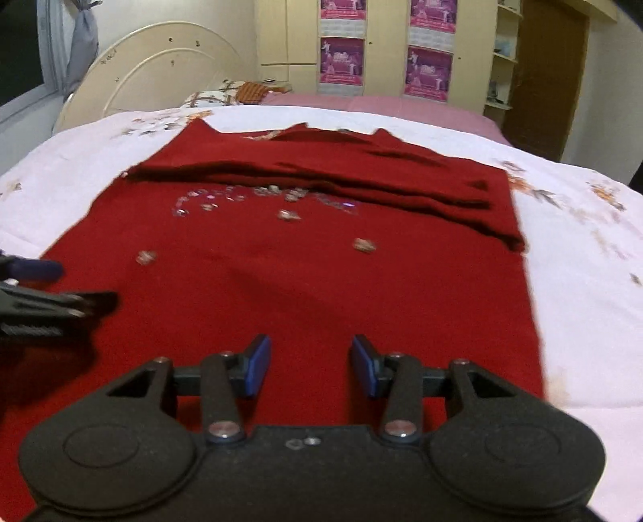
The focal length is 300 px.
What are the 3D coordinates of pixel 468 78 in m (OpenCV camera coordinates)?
(1.275, -1.612, 1.829)

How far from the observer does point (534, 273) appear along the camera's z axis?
19.8 centimetres

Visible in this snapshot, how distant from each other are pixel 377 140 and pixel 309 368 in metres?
0.318

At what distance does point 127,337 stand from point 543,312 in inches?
10.99

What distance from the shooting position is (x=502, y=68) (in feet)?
6.188

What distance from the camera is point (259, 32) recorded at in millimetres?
1985

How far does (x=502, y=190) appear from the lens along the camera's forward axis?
26.8cm

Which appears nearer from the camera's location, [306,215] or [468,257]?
[468,257]

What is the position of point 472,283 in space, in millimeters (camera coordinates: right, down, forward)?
(107, 7, 182)

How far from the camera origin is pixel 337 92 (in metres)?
2.267

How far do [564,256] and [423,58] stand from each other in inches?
97.11

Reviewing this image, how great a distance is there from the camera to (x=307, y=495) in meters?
0.040

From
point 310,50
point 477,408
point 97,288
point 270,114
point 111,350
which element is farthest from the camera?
point 310,50

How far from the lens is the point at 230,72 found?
1840mm

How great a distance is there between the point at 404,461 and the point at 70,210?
0.410 m

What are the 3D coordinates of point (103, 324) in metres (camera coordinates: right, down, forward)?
(-0.136, 0.033, 0.154)

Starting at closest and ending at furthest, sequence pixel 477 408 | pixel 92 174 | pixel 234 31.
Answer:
1. pixel 477 408
2. pixel 92 174
3. pixel 234 31

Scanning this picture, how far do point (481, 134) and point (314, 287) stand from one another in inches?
59.55

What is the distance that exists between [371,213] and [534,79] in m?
3.195

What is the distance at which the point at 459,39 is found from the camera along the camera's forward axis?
5.277 feet

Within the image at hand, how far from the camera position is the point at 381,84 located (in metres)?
2.115

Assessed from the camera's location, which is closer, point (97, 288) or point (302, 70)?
point (97, 288)
